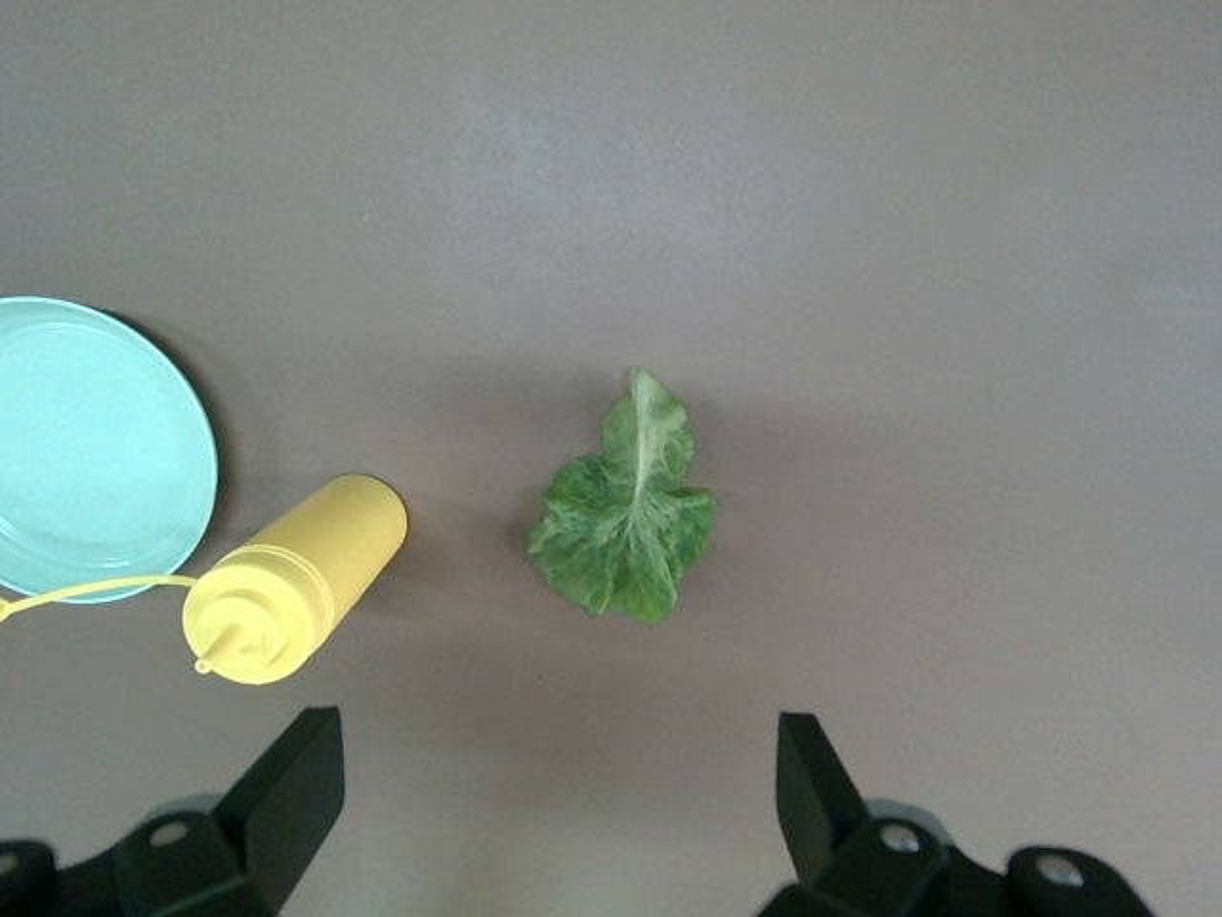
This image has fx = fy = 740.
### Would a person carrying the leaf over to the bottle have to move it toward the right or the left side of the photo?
left

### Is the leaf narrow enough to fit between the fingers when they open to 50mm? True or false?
false

